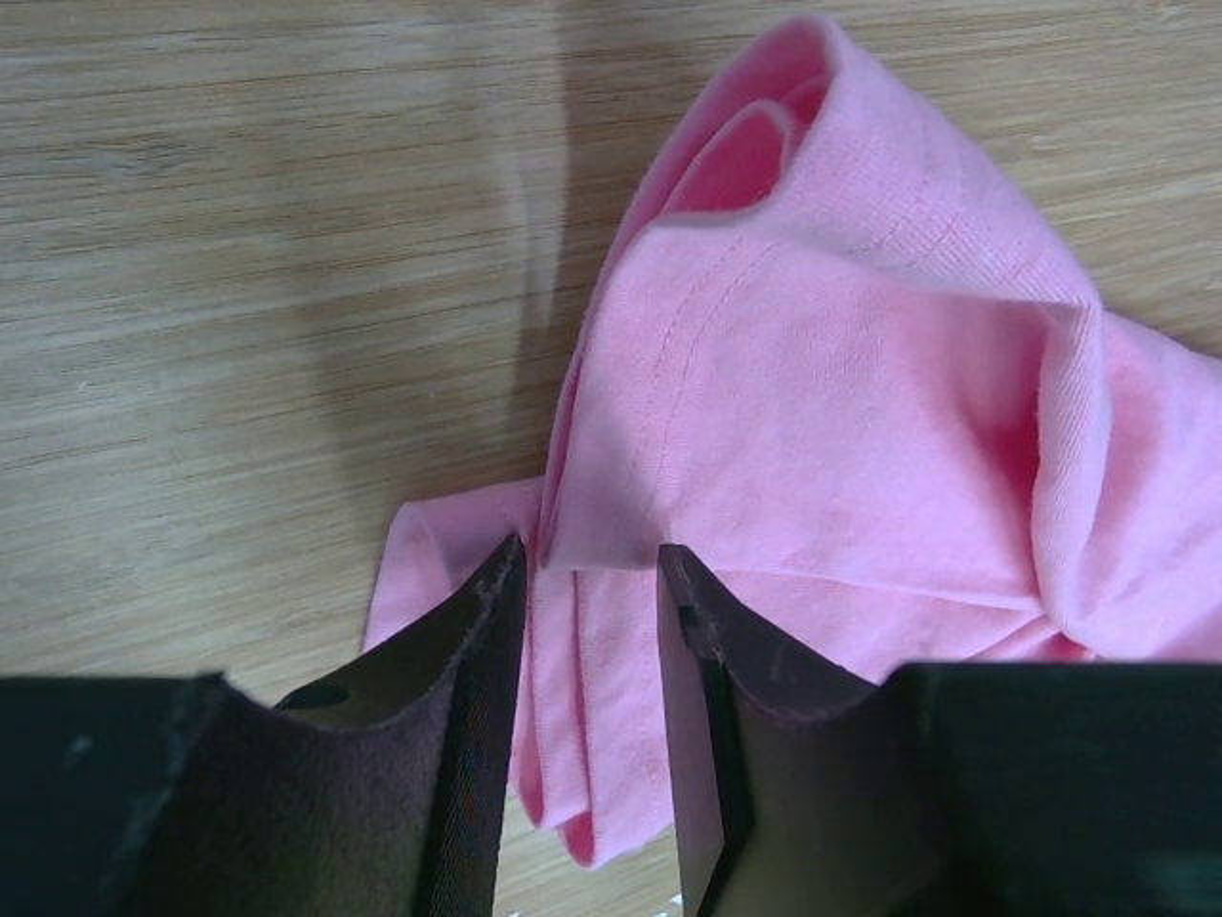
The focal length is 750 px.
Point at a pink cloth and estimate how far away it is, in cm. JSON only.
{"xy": [854, 383], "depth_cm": 16.8}
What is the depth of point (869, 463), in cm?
17.7
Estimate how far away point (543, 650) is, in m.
0.165
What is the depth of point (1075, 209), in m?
0.174
